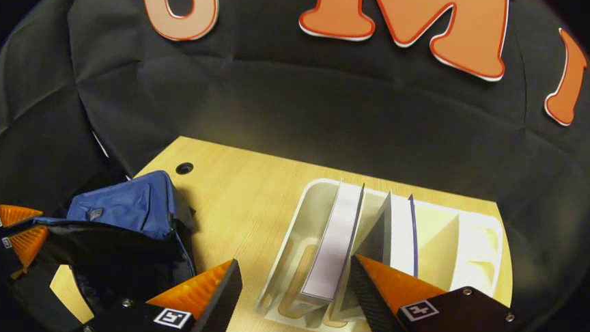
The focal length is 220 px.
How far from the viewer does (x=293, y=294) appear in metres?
0.321

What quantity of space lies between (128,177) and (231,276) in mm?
804

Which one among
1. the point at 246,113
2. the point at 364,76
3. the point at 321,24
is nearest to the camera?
the point at 321,24

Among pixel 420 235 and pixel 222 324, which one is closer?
pixel 222 324

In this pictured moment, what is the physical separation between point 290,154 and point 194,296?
1.724 feet

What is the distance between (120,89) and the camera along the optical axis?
47.8cm

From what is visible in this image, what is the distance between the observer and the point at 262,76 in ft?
1.345

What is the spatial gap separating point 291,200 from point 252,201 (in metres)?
0.092

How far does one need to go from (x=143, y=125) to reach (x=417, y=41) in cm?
75.8

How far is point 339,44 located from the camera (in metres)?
0.302

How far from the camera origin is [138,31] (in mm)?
360

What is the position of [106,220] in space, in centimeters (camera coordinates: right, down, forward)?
(-39.8, 13.3, 32.4)

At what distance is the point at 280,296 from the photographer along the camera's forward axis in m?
0.317

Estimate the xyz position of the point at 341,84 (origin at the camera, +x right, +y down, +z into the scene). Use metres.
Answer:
(0.087, -0.169, 0.372)

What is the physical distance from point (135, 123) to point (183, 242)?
487mm

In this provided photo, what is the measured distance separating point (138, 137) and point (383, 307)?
2.473 feet

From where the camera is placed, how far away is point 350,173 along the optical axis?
0.580 m

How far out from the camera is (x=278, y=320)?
0.920ft

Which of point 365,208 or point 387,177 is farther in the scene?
point 387,177

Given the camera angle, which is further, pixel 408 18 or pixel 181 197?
pixel 181 197

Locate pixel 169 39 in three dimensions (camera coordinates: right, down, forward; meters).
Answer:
(-0.293, -0.343, 0.375)

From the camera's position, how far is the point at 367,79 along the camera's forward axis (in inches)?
13.61

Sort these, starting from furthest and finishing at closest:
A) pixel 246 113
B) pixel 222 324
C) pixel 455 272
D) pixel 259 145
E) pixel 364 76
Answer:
pixel 259 145, pixel 246 113, pixel 364 76, pixel 455 272, pixel 222 324
